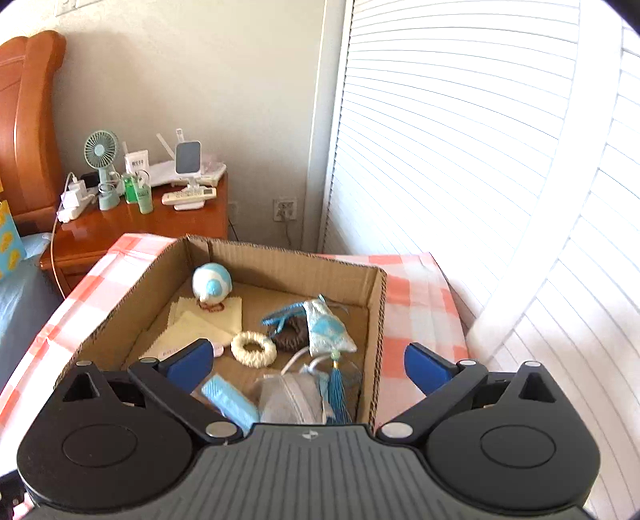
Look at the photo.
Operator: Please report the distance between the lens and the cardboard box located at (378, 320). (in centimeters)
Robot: 26.8
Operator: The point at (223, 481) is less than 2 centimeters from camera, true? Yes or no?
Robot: No.
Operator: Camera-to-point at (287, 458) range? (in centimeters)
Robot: 4.8
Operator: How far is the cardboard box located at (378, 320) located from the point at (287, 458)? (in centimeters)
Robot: 23.0
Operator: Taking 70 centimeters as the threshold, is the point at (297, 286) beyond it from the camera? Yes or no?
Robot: No.
